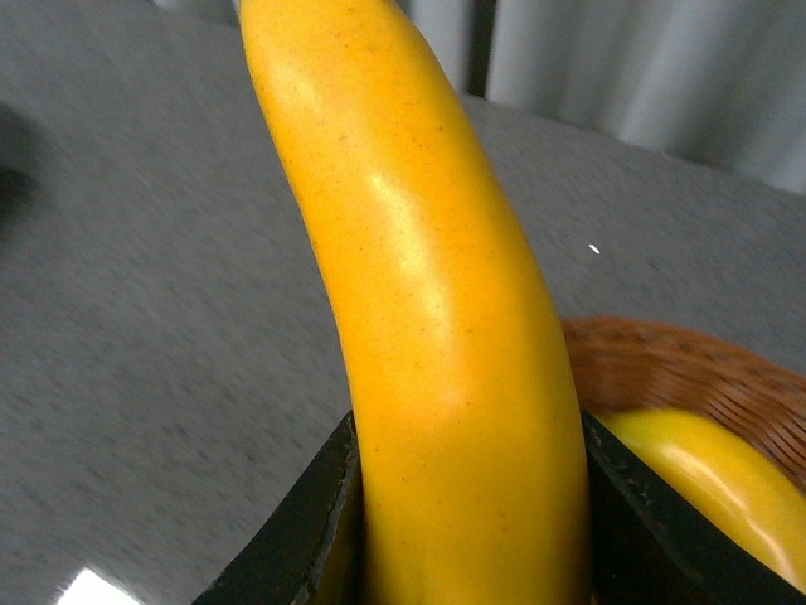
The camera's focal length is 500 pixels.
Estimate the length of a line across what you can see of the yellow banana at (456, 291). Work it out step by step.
Physical size ≈ 3.5 cm
Endpoints: (335, 319), (540, 273)
Size in pixels = √((540 - 335)² + (319 - 273)²) = 210 px
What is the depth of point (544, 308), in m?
0.082
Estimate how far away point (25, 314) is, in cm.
31.9
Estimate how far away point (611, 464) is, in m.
0.082
